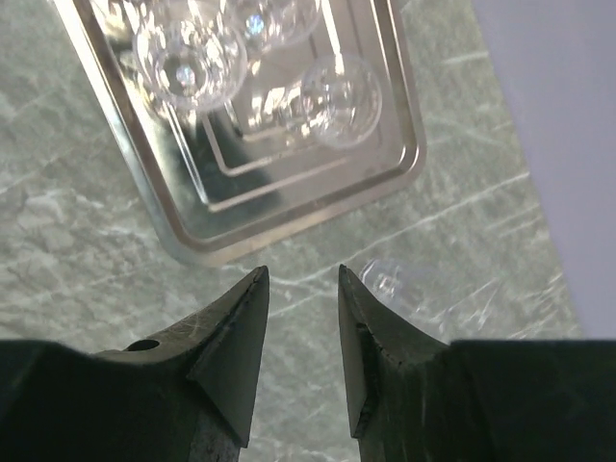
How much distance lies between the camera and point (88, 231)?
0.913 feet

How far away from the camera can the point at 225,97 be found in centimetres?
29.9

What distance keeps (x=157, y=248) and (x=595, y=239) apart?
476mm

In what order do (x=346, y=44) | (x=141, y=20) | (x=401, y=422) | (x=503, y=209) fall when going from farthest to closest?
(x=503, y=209) > (x=346, y=44) > (x=141, y=20) > (x=401, y=422)

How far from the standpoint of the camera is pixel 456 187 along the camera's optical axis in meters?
0.410

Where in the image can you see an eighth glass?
(404, 284)

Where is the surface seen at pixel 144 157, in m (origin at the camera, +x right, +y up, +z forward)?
(-0.127, 0.053, 0.281)

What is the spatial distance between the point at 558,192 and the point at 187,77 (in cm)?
41.7

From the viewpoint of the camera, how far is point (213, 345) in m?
0.077

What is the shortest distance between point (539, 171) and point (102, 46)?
1.488ft

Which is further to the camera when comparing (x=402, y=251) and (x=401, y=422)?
(x=402, y=251)

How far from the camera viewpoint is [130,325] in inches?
11.86

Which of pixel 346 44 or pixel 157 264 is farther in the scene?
pixel 346 44

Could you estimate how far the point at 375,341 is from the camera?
0.253 ft

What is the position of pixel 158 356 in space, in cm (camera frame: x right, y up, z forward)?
(-2.7, -2.2, 6.4)

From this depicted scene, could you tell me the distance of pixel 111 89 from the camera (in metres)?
0.264

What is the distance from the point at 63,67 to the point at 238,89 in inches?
4.71

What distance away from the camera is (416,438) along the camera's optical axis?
0.161ft
